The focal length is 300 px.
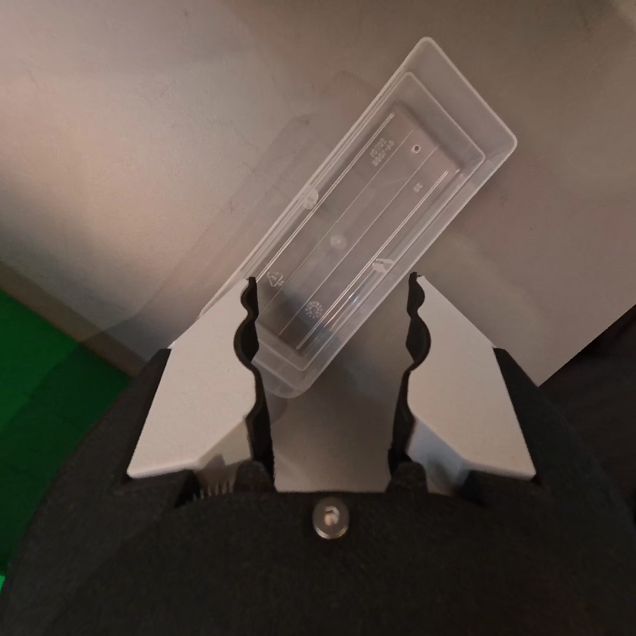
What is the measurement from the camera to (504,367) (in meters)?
0.081

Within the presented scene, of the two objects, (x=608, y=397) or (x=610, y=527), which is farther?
(x=608, y=397)

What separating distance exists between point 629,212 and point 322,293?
0.616ft

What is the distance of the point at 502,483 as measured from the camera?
57 mm

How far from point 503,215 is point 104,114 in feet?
0.681

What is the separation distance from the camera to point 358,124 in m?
0.148

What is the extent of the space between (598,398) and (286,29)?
292mm

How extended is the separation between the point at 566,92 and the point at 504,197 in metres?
0.061

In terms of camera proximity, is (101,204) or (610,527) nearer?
(610,527)

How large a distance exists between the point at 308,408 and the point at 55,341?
0.130 m

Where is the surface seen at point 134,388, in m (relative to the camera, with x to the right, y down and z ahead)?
(-0.046, 0.018, 0.080)

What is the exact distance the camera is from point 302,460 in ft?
0.615

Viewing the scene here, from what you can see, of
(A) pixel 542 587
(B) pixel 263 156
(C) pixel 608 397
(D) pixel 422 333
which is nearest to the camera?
(A) pixel 542 587

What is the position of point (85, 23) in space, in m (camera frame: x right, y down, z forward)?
(-0.101, -0.130, 0.133)

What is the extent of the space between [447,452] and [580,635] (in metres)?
0.028

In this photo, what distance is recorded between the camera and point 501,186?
0.159 metres

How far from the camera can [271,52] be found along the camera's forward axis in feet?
0.458

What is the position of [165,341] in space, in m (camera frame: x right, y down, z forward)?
(-0.080, 0.012, 0.167)

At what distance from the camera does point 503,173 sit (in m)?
0.157

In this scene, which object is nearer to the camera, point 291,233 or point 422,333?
point 422,333

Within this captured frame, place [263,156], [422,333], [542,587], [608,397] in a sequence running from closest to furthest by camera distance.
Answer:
[542,587], [422,333], [263,156], [608,397]

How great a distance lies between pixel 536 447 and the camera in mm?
62

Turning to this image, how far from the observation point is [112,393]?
0.150 metres
